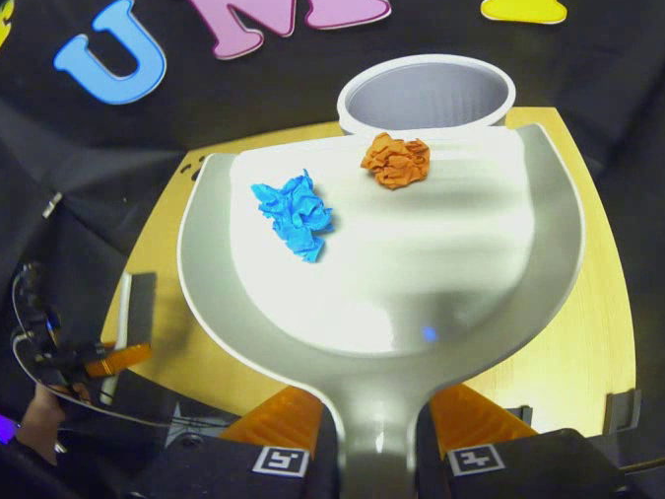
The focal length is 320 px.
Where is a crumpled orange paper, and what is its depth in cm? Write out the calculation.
Location: (396, 160)
Opposite edges: (363, 157), (428, 167)
Span in the image = sqrt((428 - 363)^2 + (167 - 157)^2) = 66 px
Actual span: about 3.4 cm
Distance from the camera = focal length * actual span / span in the image = 320 * 3.4 / 66 = 16.5 cm
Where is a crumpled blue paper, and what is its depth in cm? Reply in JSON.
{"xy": [296, 214], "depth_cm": 15.4}
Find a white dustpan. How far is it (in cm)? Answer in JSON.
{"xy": [382, 263], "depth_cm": 15.0}
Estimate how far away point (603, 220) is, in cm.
41.8
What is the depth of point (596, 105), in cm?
43.2
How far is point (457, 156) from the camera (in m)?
0.158
